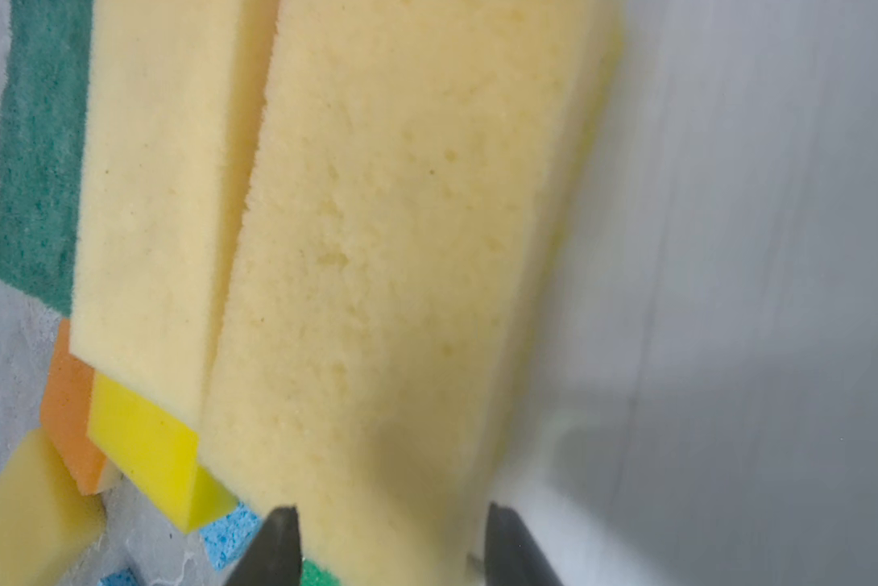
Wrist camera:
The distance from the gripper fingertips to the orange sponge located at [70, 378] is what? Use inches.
Roughly 11.1 in.
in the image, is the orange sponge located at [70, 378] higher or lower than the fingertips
Higher.
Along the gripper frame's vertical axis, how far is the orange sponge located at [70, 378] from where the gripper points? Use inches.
Down 4.8 in.
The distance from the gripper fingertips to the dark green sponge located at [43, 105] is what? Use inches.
Roughly 7.0 in.
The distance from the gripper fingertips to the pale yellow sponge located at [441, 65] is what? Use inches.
Roughly 3.1 in.
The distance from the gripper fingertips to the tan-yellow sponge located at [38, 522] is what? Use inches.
Roughly 12.7 in.
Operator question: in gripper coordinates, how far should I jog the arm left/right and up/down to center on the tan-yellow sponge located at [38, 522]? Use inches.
Left 8.0 in and down 7.8 in.
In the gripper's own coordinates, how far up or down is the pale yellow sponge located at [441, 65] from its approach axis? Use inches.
Up 2.7 in.
